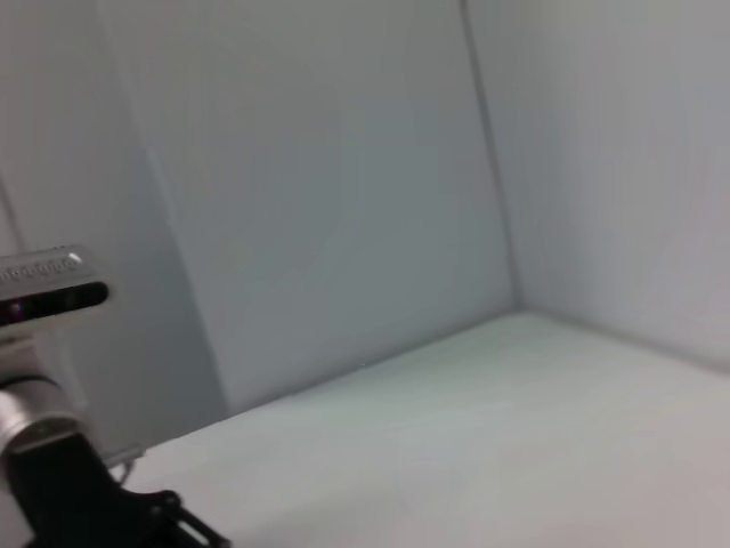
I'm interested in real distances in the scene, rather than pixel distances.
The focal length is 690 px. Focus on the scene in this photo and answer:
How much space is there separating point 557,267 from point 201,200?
1.320 feet

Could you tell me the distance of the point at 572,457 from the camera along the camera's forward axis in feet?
1.679

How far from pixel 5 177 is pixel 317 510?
2.091 feet

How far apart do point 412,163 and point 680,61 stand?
323 mm

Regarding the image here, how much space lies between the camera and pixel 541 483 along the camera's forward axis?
0.492 metres

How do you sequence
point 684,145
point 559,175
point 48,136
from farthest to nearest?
point 48,136 → point 559,175 → point 684,145

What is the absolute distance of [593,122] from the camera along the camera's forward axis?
652 mm

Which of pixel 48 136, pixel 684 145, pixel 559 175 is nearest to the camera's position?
pixel 684 145

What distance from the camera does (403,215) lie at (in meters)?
0.801

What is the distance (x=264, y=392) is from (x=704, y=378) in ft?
1.493

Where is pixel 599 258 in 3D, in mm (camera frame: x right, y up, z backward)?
(233, 18, -714)

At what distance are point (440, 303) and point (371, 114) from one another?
238 mm

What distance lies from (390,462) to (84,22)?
2.283ft

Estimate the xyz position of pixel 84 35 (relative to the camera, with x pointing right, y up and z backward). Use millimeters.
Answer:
(-372, 310, -902)

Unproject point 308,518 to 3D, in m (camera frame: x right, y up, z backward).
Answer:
(-0.049, -0.186, -0.530)

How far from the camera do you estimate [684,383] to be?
571 mm

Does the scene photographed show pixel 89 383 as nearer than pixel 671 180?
No

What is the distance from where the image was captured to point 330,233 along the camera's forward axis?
0.779 meters

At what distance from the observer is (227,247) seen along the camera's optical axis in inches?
29.43

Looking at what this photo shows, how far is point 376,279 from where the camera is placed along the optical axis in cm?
80.6

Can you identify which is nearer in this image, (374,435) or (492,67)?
(374,435)

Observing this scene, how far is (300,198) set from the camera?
76.1cm

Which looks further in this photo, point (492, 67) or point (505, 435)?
point (492, 67)
